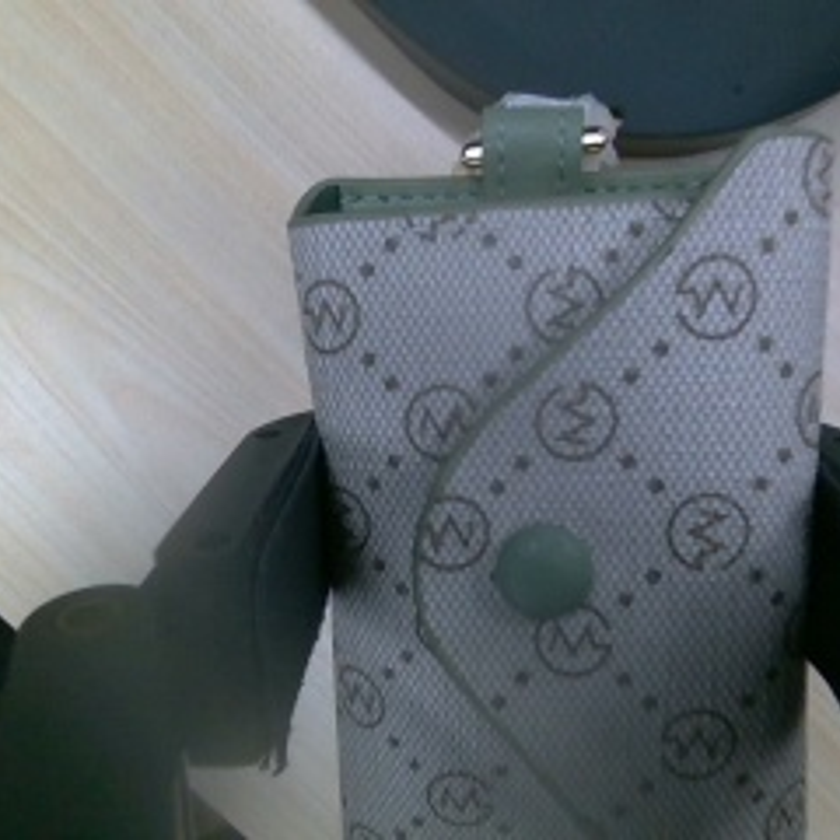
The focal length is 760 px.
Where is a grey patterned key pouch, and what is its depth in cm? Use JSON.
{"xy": [565, 316], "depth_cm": 7.6}
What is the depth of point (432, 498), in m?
0.081
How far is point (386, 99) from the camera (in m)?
0.176
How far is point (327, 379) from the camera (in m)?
0.083
